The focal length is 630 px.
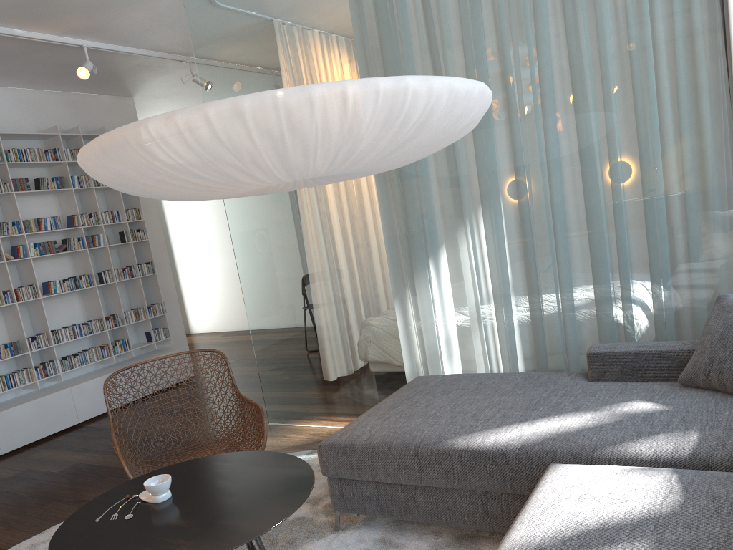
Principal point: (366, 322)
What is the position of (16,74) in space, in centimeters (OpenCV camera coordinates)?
(-270, -191, 489)

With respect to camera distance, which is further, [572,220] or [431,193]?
[431,193]

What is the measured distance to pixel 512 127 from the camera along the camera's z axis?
306 centimetres

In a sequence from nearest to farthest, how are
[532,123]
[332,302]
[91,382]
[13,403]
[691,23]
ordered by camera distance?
[691,23] < [532,123] < [332,302] < [13,403] < [91,382]

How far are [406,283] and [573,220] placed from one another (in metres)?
0.97

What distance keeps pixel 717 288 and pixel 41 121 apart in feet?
17.4

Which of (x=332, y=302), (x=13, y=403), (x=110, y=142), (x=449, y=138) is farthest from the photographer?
(x=13, y=403)

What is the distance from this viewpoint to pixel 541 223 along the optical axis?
122 inches

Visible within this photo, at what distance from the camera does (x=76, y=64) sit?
4.88 m

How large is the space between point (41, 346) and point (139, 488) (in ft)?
11.0

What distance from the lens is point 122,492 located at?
7.46ft

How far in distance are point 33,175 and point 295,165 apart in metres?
4.38

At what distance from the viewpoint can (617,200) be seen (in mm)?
2894

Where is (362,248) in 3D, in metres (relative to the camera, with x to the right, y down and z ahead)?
(-0.02, -0.42, 3.65)

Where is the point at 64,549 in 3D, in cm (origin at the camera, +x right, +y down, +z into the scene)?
(-90, 68, 190)

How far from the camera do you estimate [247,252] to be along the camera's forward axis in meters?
4.10

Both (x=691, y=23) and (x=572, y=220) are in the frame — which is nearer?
(x=691, y=23)

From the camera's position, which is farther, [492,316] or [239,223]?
[239,223]

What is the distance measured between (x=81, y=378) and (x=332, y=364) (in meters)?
2.68

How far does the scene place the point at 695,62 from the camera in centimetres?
262

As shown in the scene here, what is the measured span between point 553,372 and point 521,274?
1.72ft

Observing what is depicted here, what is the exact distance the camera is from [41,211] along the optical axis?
17.6 ft

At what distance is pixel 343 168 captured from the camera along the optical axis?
80.6 inches
